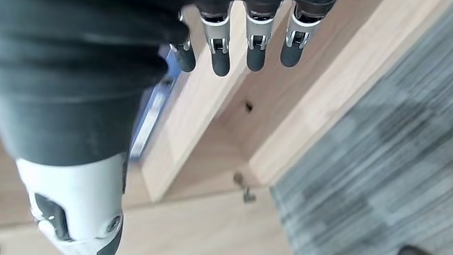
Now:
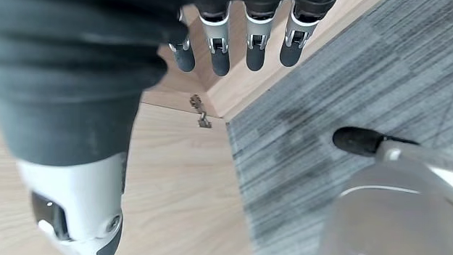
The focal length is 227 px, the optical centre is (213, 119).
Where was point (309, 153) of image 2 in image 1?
[361, 218]
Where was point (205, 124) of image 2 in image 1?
[249, 198]
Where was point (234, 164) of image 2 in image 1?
[284, 229]
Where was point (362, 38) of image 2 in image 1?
[388, 97]
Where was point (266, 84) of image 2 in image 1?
[301, 149]
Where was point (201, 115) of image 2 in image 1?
[245, 190]
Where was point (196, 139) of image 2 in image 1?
[241, 215]
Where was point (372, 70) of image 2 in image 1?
[407, 128]
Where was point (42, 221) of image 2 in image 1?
on the gripper
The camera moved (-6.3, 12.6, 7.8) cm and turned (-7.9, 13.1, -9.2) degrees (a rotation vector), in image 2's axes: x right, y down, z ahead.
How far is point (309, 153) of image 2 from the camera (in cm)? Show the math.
Match in image 1: (361, 218)
Lens distortion: small
With the camera's turn undone = (361, 218) rotated by (7.9, -13.1, 9.2) degrees = (278, 190)
Parallax in y = 190 - 153 = 37 px
Pixels from centre = 190 - 119 = 71 px
Depth = (focal length * move down - pixels from centre * move ahead) / parallax = (227 * 12.6 - 71 * 7.8) / 37 = (2860.2 - 553.8) / 37 = 2306.4 / 37 = 62.3 cm
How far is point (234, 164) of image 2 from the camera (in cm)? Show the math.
Match in image 1: (284, 229)
Lens distortion: small
With the camera's turn undone = (284, 229) rotated by (7.9, -13.1, 9.2) degrees = (214, 195)
Parallax in y = 195 - 164 = 31 px
Pixels from centre = 195 - 119 = 76 px
Depth = (focal length * move down - pixels from centre * move ahead) / parallax = (227 * 12.6 - 76 * 7.8) / 31 = (2860.2 - 592.8) / 31 = 2267.4 / 31 = 73.1 cm
